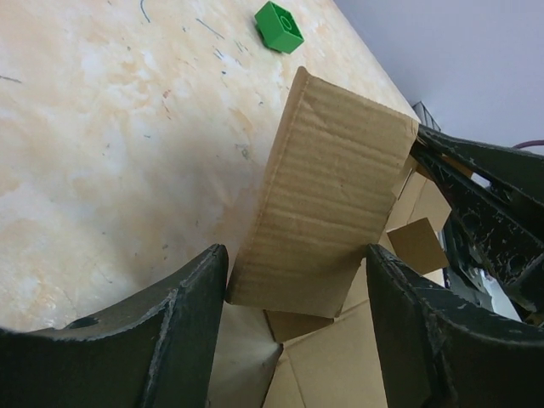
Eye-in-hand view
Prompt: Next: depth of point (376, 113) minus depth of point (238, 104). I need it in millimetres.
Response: -120

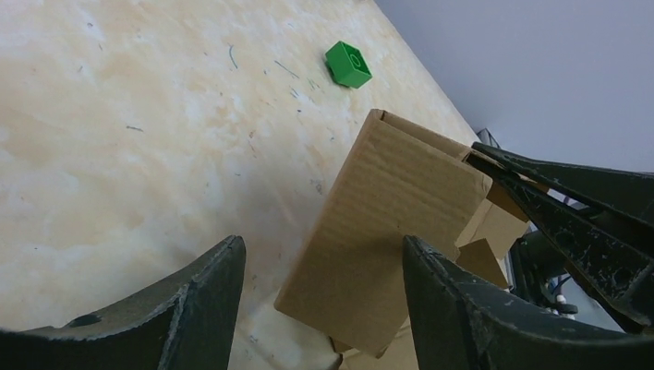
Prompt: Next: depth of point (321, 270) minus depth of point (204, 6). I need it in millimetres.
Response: -118

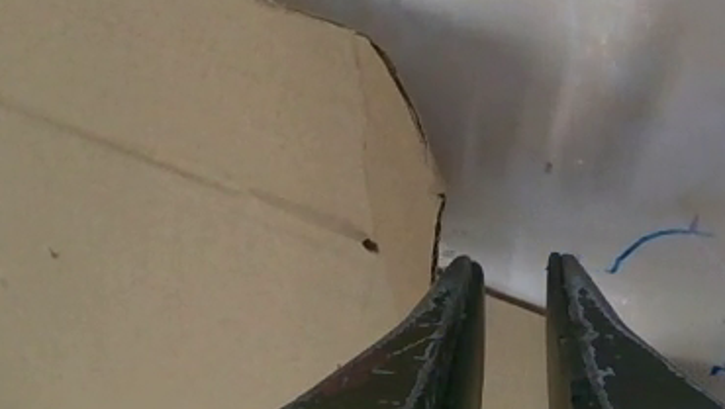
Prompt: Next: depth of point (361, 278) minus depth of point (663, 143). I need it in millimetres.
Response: 43

